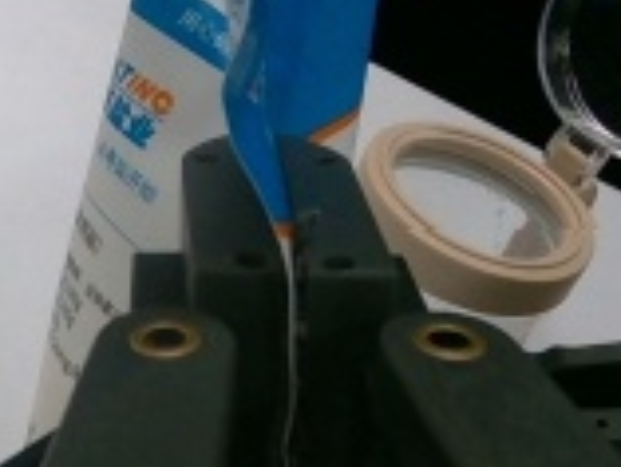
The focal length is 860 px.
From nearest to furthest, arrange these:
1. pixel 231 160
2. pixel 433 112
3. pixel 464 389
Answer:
pixel 464 389 → pixel 231 160 → pixel 433 112

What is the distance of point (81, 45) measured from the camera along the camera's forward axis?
45.8cm

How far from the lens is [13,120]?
1.275 feet

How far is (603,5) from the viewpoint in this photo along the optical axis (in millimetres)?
309

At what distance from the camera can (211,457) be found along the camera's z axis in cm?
6.2

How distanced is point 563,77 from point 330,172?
225 mm

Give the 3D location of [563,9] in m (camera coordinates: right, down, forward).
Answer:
(0.086, -0.078, 0.311)

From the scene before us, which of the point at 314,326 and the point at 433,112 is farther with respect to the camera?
the point at 433,112

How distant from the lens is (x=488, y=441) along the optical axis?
0.218ft

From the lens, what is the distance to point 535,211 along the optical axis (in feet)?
0.992

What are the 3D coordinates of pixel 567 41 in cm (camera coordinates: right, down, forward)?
(8.8, -6.7, 31.2)

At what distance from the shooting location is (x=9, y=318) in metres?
0.301

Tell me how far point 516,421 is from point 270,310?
0.027 m

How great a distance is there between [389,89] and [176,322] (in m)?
0.465

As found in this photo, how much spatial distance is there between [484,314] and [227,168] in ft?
0.561

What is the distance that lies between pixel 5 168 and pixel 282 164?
283 millimetres

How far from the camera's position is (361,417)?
0.288ft

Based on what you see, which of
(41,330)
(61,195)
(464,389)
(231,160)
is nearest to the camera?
(464,389)

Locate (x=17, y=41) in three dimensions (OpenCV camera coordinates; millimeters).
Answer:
(-156, -102, 441)

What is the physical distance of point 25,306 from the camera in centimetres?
30.8

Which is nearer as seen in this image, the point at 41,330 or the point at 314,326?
the point at 314,326

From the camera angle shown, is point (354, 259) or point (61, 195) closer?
point (354, 259)
